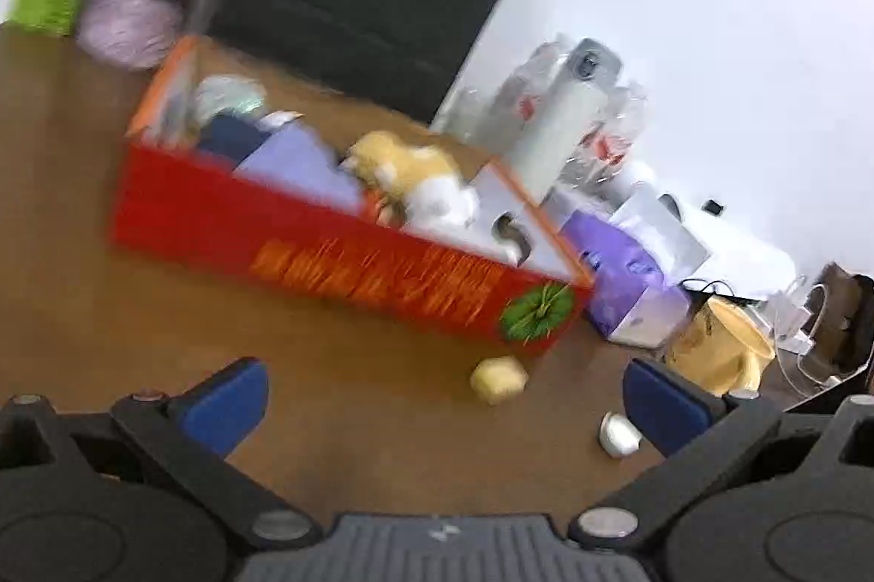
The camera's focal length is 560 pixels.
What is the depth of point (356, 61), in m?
0.532
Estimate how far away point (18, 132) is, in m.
0.297
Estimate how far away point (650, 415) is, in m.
0.119
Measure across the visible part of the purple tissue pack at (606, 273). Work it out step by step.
Actual size ≈ 16.1 cm
Endpoints: (563, 225), (667, 340)
Apparent size = √((667 - 563)² + (340 - 225)²) = 155 px
